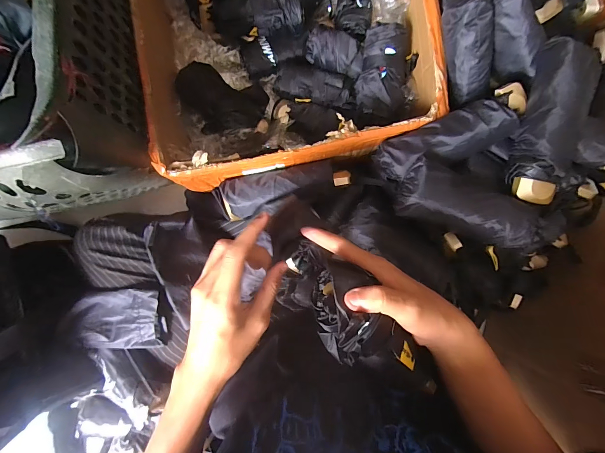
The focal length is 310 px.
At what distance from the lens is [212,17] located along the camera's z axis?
48.7cm

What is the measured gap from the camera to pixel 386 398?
1.042 feet

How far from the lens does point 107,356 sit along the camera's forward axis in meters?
0.44

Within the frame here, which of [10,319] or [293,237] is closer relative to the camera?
[293,237]

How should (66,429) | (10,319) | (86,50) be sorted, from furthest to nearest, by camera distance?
(66,429), (10,319), (86,50)

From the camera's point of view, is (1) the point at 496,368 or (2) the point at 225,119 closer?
(1) the point at 496,368

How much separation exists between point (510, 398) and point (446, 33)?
15.93 inches

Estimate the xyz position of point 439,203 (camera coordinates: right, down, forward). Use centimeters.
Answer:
(14.8, -2.5, 32.8)

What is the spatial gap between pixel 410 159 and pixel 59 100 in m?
0.35

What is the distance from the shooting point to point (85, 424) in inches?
18.45

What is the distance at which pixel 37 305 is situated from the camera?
1.338ft

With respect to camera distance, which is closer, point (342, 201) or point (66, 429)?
point (342, 201)

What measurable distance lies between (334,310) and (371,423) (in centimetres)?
12.6

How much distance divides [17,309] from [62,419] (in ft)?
0.77

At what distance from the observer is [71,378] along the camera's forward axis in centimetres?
43.6

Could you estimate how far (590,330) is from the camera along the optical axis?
1.212 ft

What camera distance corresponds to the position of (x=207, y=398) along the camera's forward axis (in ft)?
0.85

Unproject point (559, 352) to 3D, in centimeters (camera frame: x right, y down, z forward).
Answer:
(33.4, 16.4, 39.7)

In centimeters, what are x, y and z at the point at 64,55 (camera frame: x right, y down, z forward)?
(-20.8, -15.0, 26.7)

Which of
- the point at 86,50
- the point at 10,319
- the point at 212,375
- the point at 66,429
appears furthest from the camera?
the point at 66,429

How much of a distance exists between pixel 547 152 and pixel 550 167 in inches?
0.66

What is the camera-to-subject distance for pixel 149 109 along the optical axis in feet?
1.26

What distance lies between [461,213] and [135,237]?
0.43 m
